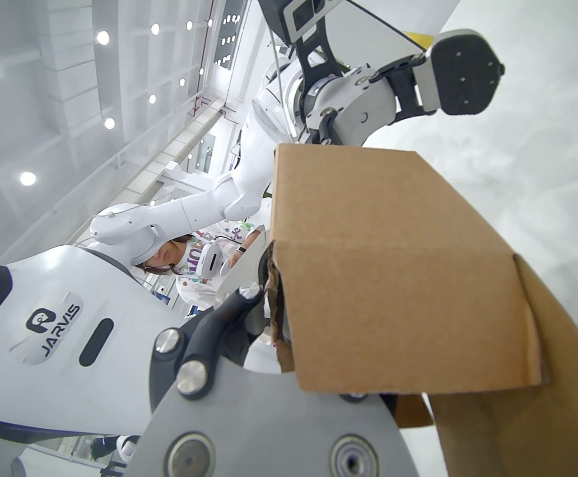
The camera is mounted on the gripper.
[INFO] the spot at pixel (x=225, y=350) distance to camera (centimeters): 7
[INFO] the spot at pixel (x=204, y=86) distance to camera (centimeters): 682
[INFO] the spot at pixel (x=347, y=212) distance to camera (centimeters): 8
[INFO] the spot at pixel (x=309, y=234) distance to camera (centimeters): 7
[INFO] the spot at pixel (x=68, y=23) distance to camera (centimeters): 305
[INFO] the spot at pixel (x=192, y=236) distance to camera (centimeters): 100
